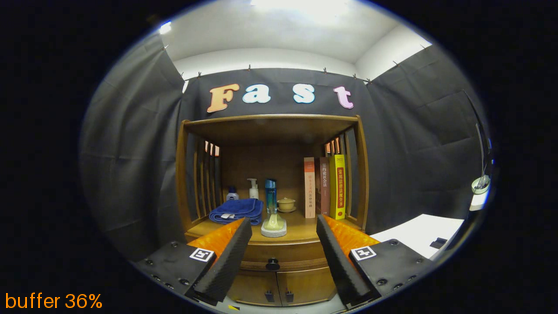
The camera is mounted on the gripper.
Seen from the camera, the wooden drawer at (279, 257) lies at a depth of 0.332 m.
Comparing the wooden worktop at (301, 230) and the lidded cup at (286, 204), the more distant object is the lidded cup.
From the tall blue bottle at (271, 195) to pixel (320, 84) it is 1.325 m.
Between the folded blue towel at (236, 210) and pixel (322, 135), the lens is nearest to the folded blue towel at (236, 210).
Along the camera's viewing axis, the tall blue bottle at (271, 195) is 0.680 m out.
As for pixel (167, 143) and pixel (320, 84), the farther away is pixel (320, 84).
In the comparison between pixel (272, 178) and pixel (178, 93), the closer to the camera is pixel (272, 178).
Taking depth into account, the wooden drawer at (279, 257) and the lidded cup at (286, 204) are 0.324 m apart.
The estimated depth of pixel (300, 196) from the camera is 0.735 m.
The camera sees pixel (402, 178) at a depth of 0.911 m.
